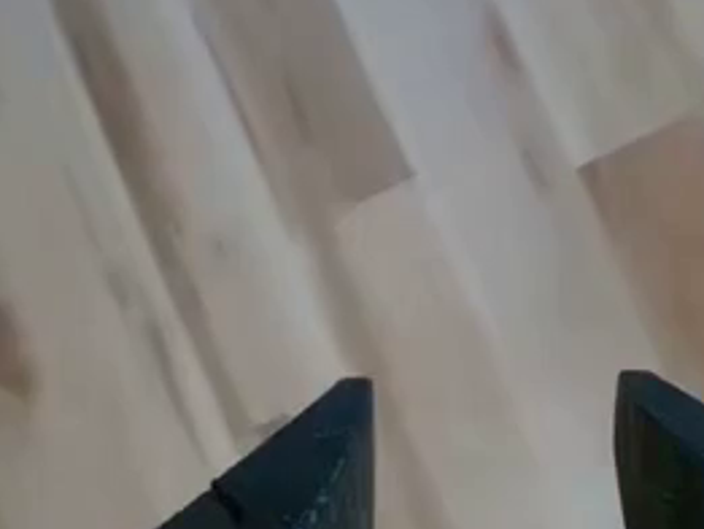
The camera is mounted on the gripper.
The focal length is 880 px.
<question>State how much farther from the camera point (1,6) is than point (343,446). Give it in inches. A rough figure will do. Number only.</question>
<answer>9</answer>
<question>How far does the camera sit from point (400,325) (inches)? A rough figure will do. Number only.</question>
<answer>11</answer>
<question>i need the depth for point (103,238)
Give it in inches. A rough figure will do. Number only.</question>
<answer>12</answer>
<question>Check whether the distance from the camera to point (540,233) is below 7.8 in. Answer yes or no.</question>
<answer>no</answer>
